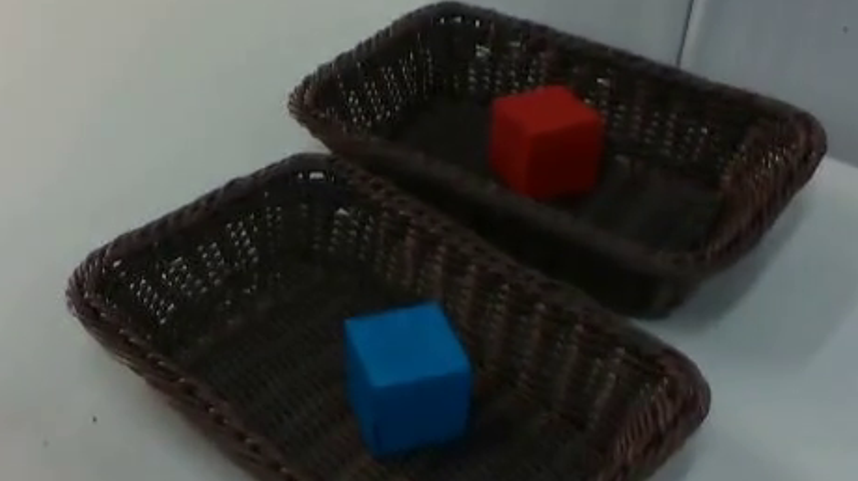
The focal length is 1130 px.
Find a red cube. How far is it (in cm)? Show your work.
Position in the image: (545, 142)
Endpoints: (491, 143), (603, 143)
Size in the image = 603 - 491 = 112 px
True size ≈ 6.8 cm
Distance from the camera = focal length · true size / size in the image = 1130 · 6.8 / 112 = 68.6 cm
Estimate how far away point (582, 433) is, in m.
0.567
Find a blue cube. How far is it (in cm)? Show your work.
Position in the image: (407, 379)
Endpoints: (393, 308), (423, 448)
Size in the image = √((423 - 393)² + (448 - 308)²) = 143 px
True size ≈ 7.0 cm
Distance from the camera = focal length · true size / size in the image = 1130 · 7.0 / 143 = 55.3 cm
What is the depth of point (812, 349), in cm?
63.3
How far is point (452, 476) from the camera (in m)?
0.547
